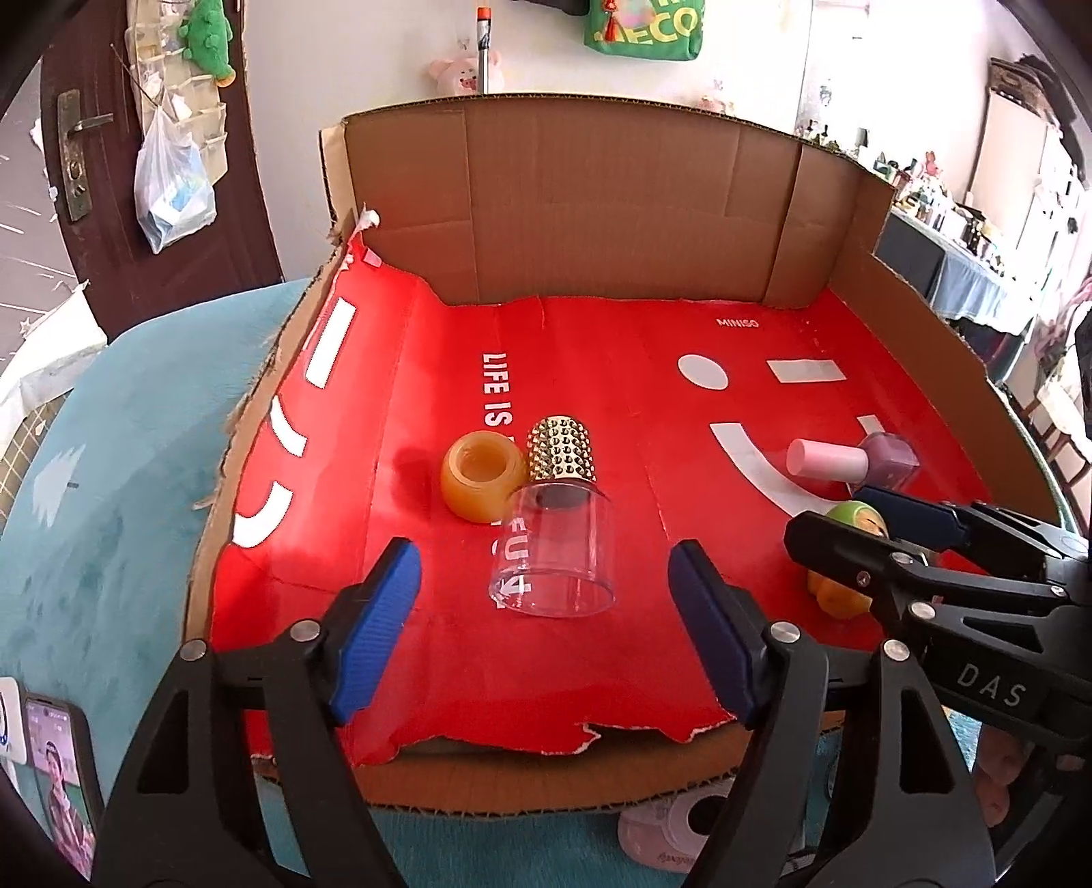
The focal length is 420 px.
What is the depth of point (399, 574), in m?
0.098
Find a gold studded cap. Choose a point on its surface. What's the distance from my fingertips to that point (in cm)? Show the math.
Where the fingertips would meet: at (541, 546), depth ≈ 13.1 cm
Gold studded cap: at (562, 451), depth ≈ 15.8 cm
Forward = object depth - fingertip depth = 15.8 - 13.1 = 2.7 cm
Right of the fingertips ≈ 0.8 cm
Down from the fingertips ≈ -2.9 cm
Straight-line distance = √(forward² + right² + down²) = √(2.7² + 0.8² + (-2.9)²) = 4.0 cm
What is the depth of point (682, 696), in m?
0.117
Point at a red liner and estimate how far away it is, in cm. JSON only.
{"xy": [615, 383], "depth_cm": 21.8}
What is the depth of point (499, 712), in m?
0.111
